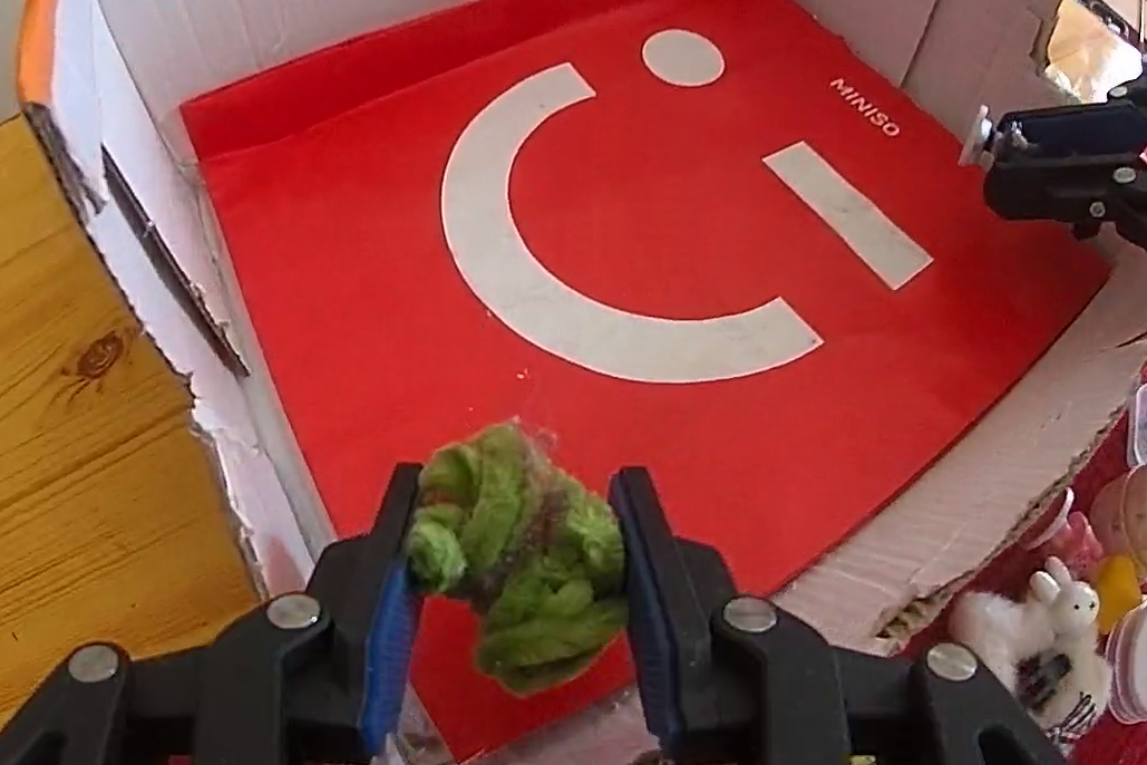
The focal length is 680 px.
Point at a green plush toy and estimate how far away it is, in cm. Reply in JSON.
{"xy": [509, 539], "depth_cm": 9.6}
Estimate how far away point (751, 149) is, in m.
0.224
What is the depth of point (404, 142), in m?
0.222
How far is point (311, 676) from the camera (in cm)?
7.0
